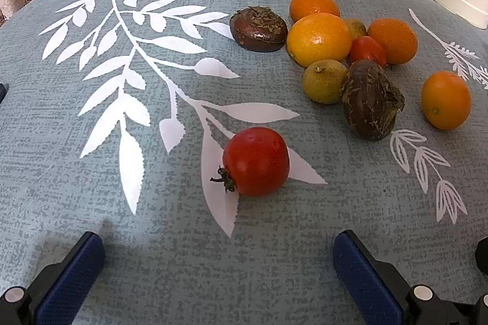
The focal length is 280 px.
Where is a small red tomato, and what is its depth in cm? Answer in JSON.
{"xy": [255, 160], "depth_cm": 11.0}
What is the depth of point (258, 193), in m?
0.116
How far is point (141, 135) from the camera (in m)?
0.145
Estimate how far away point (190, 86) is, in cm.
16.6
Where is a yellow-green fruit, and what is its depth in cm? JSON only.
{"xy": [324, 76], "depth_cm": 14.1}
